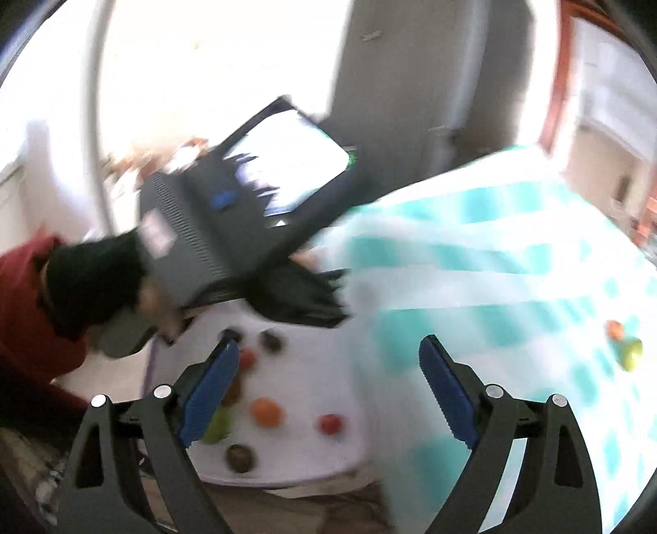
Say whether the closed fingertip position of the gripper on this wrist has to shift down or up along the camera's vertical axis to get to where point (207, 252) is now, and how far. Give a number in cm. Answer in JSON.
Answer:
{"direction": "up", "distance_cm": 4.8}

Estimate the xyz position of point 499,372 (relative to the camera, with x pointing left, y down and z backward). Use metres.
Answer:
(-0.155, 0.091, -0.182)

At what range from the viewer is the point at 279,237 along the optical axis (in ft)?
0.400

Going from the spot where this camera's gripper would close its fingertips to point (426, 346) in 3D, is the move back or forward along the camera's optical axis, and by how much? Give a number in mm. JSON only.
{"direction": "back", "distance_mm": 24}

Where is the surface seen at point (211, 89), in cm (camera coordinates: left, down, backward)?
(81.9, -126.9, -127.1)

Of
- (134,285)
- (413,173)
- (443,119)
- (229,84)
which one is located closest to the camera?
(134,285)

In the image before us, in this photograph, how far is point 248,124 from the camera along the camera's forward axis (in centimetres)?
13.8

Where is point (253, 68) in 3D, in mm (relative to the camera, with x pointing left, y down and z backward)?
(438, -1172, -1050)

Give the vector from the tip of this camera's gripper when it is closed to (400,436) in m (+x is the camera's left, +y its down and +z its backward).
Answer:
(-0.045, 0.071, -0.010)

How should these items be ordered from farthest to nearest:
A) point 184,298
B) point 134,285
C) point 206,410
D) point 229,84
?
point 229,84 > point 134,285 > point 184,298 > point 206,410

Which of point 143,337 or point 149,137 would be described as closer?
point 143,337

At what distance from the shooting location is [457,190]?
0.368m

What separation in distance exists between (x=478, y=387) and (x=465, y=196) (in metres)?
0.380

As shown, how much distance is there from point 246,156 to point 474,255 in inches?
13.50

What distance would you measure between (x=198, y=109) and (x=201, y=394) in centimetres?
208.8

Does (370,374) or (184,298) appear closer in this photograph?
(184,298)

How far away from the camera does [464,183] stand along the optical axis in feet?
1.186

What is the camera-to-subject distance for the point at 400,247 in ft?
1.025

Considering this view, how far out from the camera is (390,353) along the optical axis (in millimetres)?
190

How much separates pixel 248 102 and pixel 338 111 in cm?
69.8

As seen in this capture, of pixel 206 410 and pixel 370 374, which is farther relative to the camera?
pixel 370 374

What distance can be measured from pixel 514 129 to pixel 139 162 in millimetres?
2863

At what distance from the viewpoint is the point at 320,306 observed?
19.0 cm

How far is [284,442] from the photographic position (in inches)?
12.03

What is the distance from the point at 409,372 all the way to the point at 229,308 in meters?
0.395

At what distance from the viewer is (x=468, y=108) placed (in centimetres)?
57.9

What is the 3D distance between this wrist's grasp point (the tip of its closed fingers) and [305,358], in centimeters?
32.2
